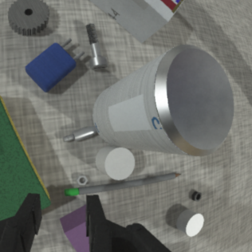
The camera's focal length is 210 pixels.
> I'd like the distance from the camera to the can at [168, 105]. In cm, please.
Approximately 10.0 cm
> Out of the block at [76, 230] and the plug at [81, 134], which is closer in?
The block
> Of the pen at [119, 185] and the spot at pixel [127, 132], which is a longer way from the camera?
The pen at [119, 185]
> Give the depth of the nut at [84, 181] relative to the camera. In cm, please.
Approximately 19.9 cm
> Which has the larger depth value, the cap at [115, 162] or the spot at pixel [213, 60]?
The cap at [115, 162]
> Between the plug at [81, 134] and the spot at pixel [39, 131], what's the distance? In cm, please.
Approximately 4.1 cm
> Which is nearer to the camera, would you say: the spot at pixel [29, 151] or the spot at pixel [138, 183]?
The spot at pixel [29, 151]
